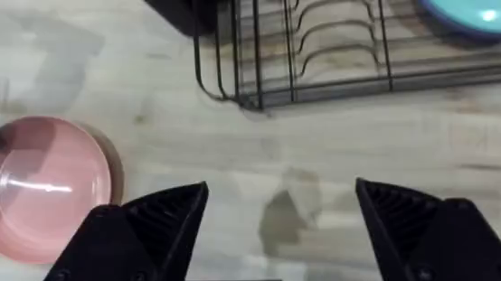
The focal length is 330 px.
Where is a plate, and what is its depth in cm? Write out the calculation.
Position in the image: (47, 173)
Edge pixels: (47, 117), (47, 262)
Size in the image = 262 - 117 = 145 px
Real size: about 17.7 cm
Distance from the camera = focal length * real size / size in the image = 330 * 17.7 / 145 = 40.3 cm
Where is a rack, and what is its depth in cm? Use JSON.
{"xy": [304, 50], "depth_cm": 39.8}
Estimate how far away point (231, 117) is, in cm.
40.2
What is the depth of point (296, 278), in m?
0.366
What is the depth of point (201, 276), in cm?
38.2
